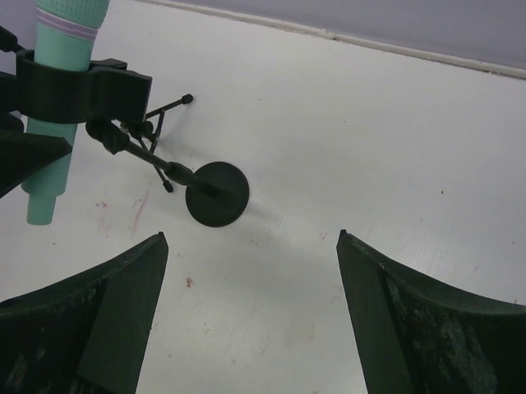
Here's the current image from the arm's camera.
<question>When the green microphone is spotted after the black disc during a straight side-to-side glance across the photo, toward which side, right or left, is the glance moving?</question>
<answer>left</answer>
<question>If the picture were flipped upside down, would the black disc be above the green microphone?</question>
<answer>yes</answer>
<question>Reading the picture like a line of English text, which of the black disc or the green microphone would you reach last?</question>
<answer>the black disc</answer>
<question>Would `dist(the black disc) > dist(the green microphone)` evaluate to true, with dist measured from the camera?</question>
<answer>yes</answer>
<question>Which of the black disc or the green microphone survives longer if the picture is cropped downward from its top?</question>
<answer>the black disc</answer>
